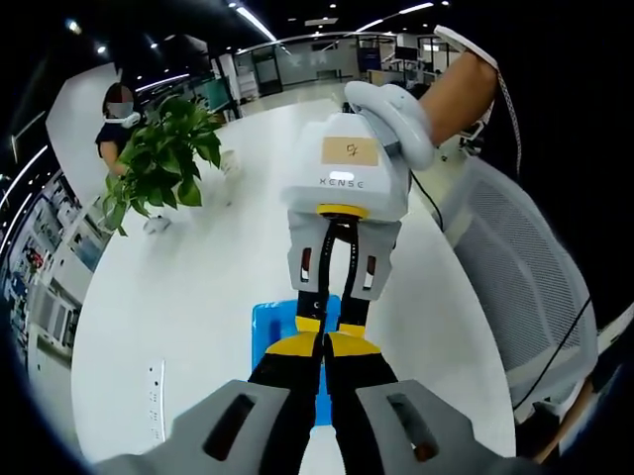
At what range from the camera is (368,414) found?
4.1cm

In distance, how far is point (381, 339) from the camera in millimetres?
264

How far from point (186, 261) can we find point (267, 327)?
0.921 feet

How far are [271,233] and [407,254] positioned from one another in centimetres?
27.7

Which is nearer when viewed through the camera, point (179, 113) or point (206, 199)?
point (179, 113)

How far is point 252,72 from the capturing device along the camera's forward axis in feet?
13.832

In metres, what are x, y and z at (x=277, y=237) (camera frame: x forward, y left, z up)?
(0.428, 0.088, 0.004)

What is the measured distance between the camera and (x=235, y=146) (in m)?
0.871

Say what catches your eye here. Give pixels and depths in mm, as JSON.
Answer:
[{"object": "container", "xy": [269, 321], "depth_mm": 295}]

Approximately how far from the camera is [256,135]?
0.934 meters

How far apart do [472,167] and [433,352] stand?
32.8 cm

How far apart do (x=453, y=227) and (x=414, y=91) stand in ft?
16.972

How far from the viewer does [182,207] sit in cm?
58.6

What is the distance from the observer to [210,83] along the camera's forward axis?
42.55 inches

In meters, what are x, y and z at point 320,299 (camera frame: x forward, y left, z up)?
(0.159, 0.000, -0.047)

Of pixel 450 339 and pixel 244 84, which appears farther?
pixel 244 84

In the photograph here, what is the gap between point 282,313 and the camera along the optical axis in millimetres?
285

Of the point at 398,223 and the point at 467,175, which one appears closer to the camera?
the point at 398,223
